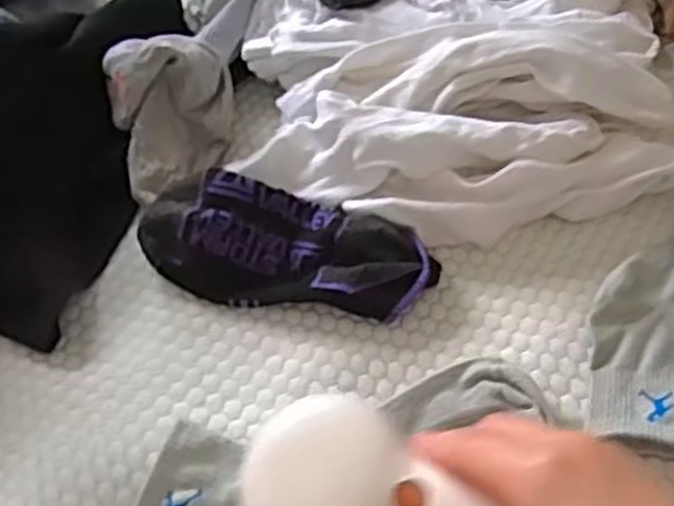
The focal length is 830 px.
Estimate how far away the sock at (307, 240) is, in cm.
50.5
